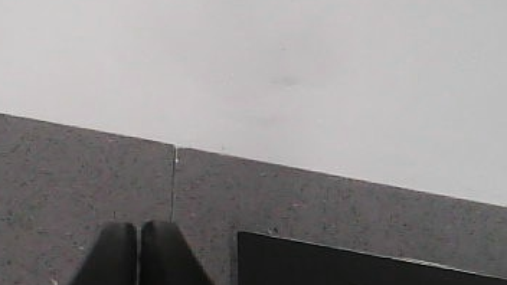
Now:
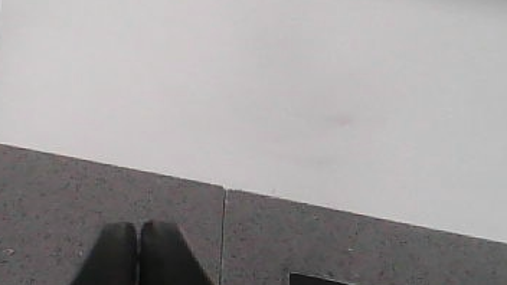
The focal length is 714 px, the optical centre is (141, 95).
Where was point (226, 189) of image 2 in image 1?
[177, 147]
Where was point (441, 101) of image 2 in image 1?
[386, 63]
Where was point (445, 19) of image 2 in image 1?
out of view
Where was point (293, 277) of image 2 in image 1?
[240, 235]
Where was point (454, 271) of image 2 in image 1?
[392, 224]
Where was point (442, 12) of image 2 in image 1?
out of view
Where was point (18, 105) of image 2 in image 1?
out of view
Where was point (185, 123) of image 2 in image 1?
[135, 83]
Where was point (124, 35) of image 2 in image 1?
out of view
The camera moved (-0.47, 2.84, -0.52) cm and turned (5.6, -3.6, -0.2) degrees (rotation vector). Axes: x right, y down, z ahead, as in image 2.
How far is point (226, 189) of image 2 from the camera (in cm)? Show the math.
Match in image 1: (177, 147)
Lens distortion: small
Corrected for the turn = (177, 147) rotated by (-5.6, 3.6, 0.2) degrees = (223, 219)
Disparity in y = 219 - 189 = 30 px
Pixels from centre = 219 - 95 = 124 px
Depth = (focal length * move down - pixels from centre * move ahead) / disparity = (714 * 2.84 - 124 * (-0.52)) / 30 = (2027.76 - (-64.48)) / 30 = 2092.24 / 30 = 69.7 cm
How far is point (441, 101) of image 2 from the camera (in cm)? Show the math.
Match in image 1: (386, 63)
Lens distortion: small
Corrected for the turn = (386, 63) rotated by (-5.6, 3.6, 0.2) degrees = (437, 134)
Disparity in y = 134 - 101 = 33 px
Pixels from centre = 134 - 95 = 39 px
Depth = (focal length * move down - pixels from centre * move ahead) / disparity = (714 * 2.84 - 39 * (-0.52)) / 33 = (2027.76 - (-20.28)) / 33 = 2048.04 / 33 = 62.1 cm
